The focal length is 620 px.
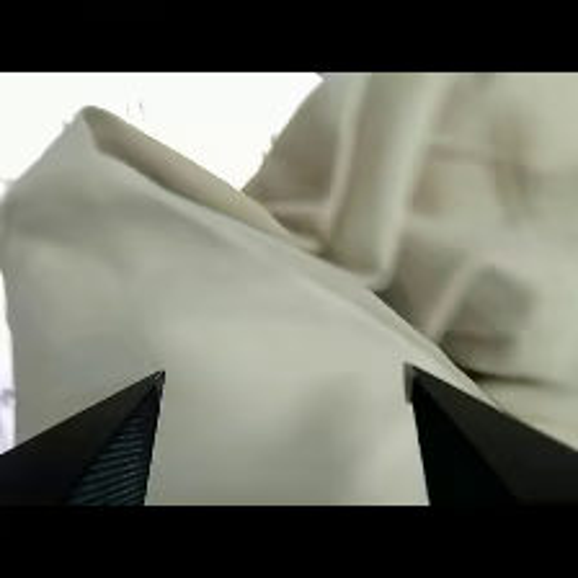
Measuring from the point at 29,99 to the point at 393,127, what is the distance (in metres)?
0.167

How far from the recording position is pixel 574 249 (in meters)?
0.319

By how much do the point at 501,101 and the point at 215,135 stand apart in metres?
0.137

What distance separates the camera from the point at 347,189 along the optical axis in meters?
0.303

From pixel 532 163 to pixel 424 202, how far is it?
5.5cm

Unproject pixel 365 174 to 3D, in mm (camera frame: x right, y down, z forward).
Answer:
(46, -60, 300)

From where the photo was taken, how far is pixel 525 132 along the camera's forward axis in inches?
11.79

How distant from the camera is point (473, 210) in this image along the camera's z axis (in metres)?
0.312

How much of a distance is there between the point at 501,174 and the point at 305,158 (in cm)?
9.8

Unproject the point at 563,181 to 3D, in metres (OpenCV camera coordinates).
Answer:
(0.146, -0.058, 0.306)

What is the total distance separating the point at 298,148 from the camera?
300 mm

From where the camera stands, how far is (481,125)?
0.987 feet

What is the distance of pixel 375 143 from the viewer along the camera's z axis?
294mm

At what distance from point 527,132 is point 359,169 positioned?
83 mm

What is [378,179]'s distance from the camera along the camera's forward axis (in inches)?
11.76

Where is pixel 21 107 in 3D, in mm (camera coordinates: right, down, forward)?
(-112, -87, 280)

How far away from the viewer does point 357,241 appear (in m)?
0.310

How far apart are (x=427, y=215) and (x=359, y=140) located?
52 millimetres
